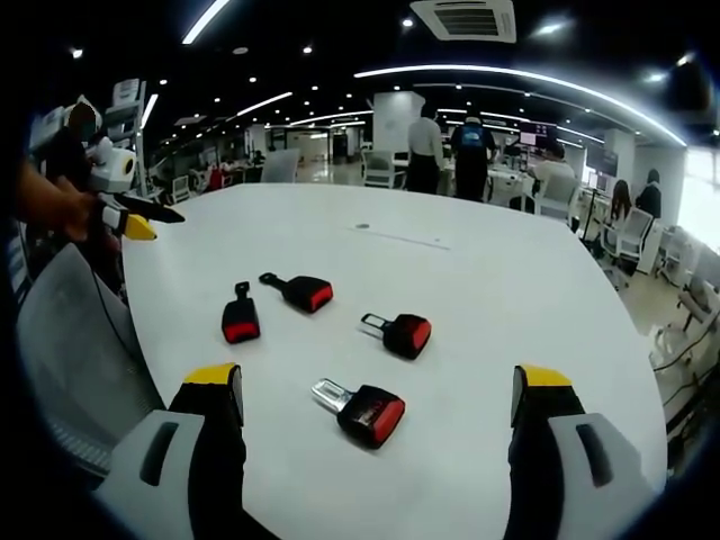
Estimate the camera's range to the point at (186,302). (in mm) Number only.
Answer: 351
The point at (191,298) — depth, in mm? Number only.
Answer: 362
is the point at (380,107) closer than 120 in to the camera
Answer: No
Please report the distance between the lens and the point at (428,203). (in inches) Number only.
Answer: 41.4
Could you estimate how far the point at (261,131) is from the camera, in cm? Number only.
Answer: 569.0
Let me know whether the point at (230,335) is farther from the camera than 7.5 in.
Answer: Yes
